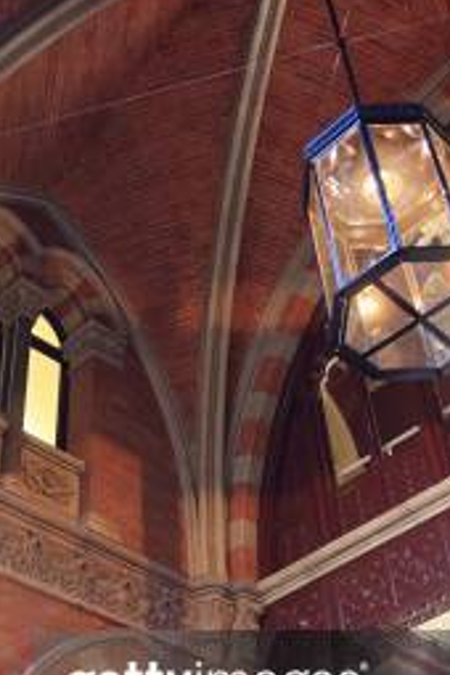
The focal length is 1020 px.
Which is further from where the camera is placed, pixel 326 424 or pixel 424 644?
pixel 326 424

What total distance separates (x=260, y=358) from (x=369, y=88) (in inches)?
98.4

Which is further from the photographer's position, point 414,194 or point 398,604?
point 398,604

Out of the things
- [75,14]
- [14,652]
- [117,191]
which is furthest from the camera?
[117,191]

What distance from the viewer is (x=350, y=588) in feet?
24.3

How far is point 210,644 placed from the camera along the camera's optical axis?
776 cm

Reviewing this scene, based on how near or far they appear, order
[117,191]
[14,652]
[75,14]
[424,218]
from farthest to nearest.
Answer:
1. [117,191]
2. [75,14]
3. [14,652]
4. [424,218]

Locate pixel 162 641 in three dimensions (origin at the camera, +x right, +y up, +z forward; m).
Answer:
(-0.47, -2.32, 7.56)

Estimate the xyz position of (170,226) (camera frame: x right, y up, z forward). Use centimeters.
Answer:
(-50, 99, 941)

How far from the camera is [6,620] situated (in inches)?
257

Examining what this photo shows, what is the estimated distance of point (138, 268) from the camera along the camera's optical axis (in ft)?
31.1

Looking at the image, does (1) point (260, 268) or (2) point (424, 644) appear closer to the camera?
(2) point (424, 644)

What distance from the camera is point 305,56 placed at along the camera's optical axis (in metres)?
8.90

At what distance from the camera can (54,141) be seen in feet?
28.9

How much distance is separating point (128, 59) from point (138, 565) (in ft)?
13.6

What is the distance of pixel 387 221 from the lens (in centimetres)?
464

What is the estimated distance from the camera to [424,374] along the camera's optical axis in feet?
16.4

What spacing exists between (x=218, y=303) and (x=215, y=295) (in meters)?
0.08

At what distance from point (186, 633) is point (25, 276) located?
130 inches

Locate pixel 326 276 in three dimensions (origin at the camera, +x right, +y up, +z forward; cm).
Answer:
(49, 29, 506)

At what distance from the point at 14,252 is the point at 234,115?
2.22 metres

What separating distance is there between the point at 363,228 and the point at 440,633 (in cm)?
374

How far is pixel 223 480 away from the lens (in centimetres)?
889
